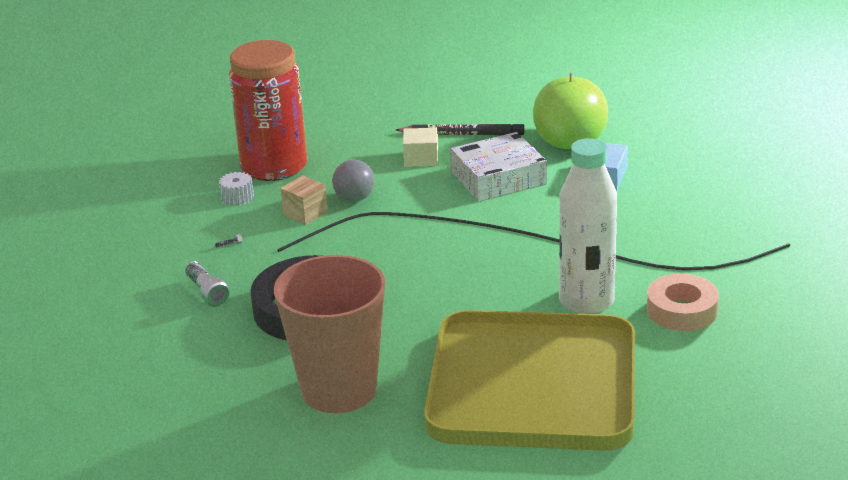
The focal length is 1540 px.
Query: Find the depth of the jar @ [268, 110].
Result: 155 cm
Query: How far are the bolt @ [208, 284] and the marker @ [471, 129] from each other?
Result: 39 cm
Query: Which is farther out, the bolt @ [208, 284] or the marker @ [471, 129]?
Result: the marker
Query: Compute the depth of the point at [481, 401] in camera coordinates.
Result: 127 cm
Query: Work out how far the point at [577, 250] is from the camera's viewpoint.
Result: 134 cm
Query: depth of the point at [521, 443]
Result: 122 cm
